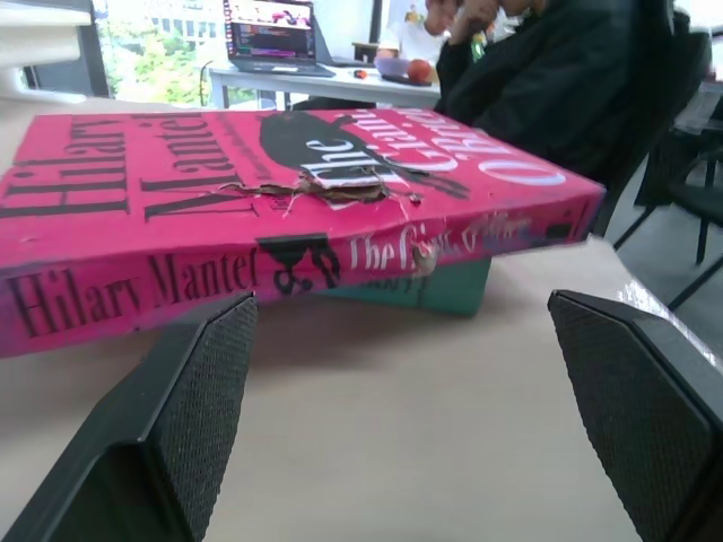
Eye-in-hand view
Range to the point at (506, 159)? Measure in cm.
22.6 cm
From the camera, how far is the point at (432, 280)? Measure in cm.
19.4 cm
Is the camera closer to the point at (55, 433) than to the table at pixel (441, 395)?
Yep
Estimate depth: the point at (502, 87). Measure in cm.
87.4 cm
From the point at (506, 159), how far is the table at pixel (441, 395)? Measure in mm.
132 mm
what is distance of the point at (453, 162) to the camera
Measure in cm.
21.4 cm
